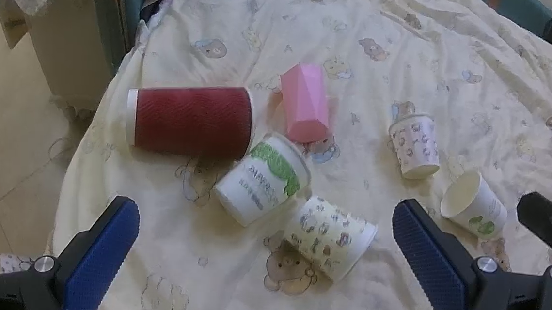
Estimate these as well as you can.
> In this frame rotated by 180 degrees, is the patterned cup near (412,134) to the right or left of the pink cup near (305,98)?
Left
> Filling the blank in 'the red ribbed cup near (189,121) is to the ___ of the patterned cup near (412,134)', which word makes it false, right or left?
Right
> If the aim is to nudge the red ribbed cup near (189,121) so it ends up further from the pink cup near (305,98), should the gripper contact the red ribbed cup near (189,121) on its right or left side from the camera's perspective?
Right
